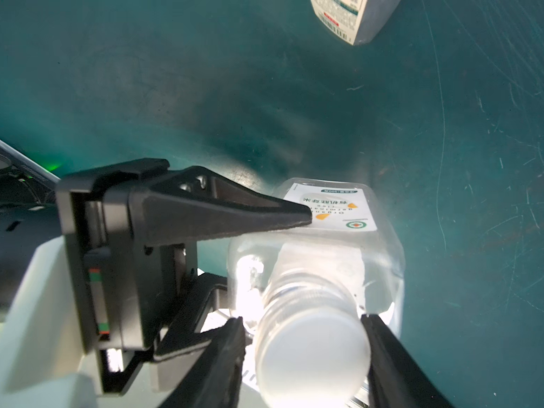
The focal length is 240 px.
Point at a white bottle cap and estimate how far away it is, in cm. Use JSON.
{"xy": [313, 348], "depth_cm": 7.7}
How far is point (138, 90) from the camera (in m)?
0.238
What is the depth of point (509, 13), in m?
0.171
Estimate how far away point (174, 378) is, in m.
0.111
